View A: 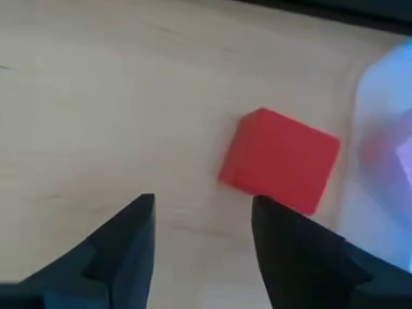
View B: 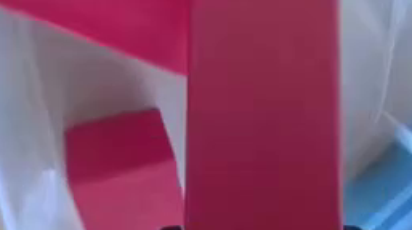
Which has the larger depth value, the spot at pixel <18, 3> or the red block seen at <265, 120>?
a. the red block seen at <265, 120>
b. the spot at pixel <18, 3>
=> b
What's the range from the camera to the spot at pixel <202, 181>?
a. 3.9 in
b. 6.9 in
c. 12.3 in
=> a
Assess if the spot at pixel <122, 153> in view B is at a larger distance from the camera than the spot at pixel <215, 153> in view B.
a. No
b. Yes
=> b
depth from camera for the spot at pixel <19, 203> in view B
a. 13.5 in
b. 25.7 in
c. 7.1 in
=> c
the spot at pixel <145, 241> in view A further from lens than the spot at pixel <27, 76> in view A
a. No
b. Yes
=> a
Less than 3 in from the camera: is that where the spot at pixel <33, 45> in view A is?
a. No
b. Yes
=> a
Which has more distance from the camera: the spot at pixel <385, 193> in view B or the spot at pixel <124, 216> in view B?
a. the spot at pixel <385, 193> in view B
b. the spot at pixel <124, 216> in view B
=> a
